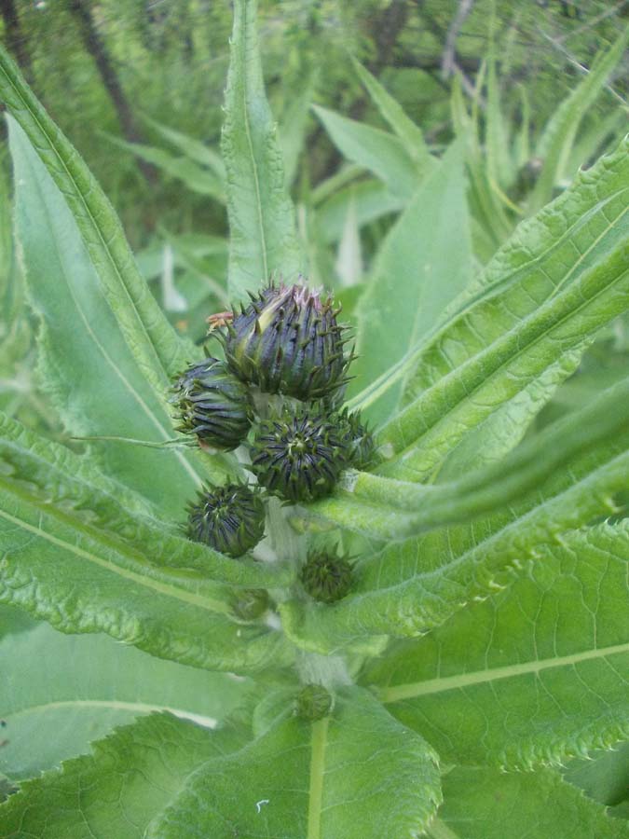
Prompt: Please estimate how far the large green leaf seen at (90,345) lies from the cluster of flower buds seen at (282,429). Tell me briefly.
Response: Roughly 2.9in.

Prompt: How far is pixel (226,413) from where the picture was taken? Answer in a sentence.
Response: I'd estimate 7.9in.

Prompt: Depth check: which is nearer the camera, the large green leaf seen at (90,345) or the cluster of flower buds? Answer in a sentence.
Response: It looks like the cluster of flower buds is nearer.

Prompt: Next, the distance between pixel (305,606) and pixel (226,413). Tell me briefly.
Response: Somewhere around 1.6in.

